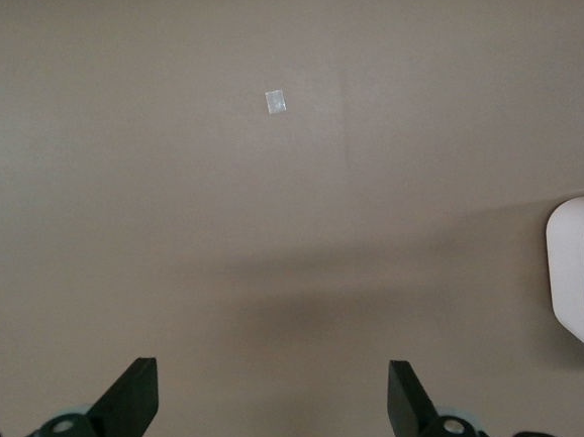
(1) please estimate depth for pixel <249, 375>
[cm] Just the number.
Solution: 60.4
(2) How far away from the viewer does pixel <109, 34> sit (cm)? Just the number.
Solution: 53.9
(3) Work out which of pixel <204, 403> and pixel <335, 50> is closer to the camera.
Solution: pixel <335, 50>
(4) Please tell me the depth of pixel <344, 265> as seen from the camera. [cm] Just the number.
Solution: 56.6
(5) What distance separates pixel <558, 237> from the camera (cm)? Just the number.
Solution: 48.8
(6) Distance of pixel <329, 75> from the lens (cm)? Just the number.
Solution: 52.4
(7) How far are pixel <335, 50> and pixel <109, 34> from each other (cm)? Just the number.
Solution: 31.1
